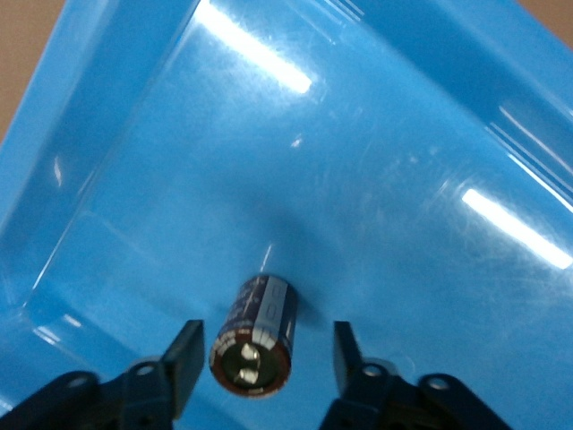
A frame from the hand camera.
sideways move to the capacitor at (255,336): 0.002m left.
Aim at the capacitor at (255,336) image vertical direction: Up.
